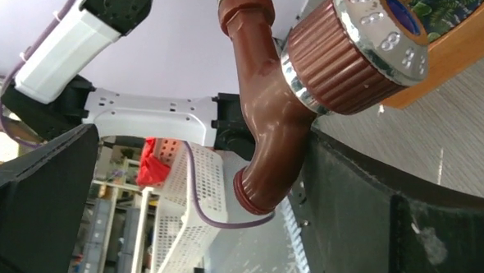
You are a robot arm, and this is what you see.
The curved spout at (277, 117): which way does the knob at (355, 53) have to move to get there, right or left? left
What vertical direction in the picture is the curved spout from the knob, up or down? down
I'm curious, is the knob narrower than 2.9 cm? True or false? False
